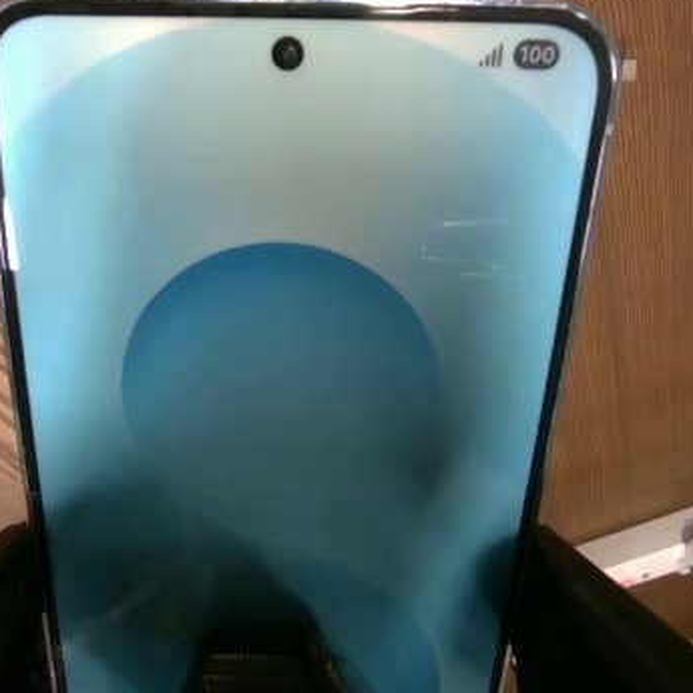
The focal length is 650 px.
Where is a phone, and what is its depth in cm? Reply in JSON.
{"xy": [294, 169], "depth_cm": 7.2}
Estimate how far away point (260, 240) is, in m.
0.075
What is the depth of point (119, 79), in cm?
6.9
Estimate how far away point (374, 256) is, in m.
0.075
